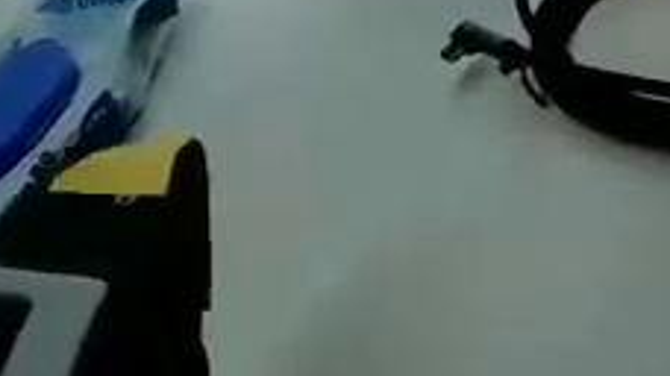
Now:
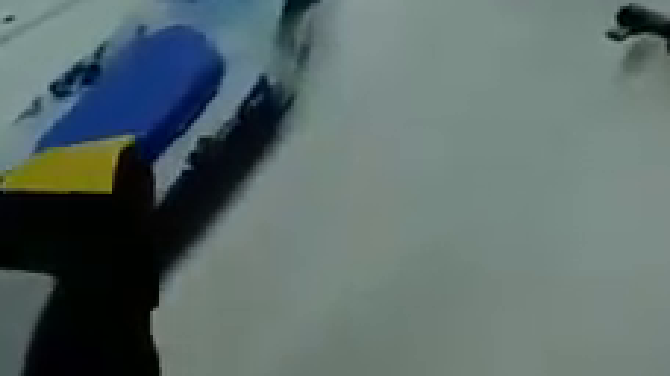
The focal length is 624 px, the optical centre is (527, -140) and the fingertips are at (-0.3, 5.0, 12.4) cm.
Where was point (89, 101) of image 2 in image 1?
out of view
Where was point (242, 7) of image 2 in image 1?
[105, 19]
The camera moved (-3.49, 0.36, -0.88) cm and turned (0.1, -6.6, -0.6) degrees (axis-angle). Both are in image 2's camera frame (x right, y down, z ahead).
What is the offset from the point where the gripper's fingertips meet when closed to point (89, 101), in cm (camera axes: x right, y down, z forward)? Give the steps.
In image 1: out of view, so can't triangulate
Depth: about 19.7 cm
Right of the camera: about -18.1 cm
Down from the camera: about 10.0 cm
Offset = (right, down, depth) - fingertips = (-18.1, 10.0, 19.7) - (-0.3, 5.0, 12.4) = (-17.8, 5.0, 7.3) cm
Between the fingers? no
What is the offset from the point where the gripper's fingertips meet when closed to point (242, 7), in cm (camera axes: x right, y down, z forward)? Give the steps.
In image 1: (105, 19)
Lens distortion: too large to triangulate
Depth: about 26.4 cm
Right of the camera: about -13.3 cm
Down from the camera: about 6.8 cm
Offset = (right, down, depth) - fingertips = (-13.3, 6.8, 26.4) - (-0.3, 5.0, 12.4) = (-13.0, 1.8, 14.0) cm
Between the fingers? no
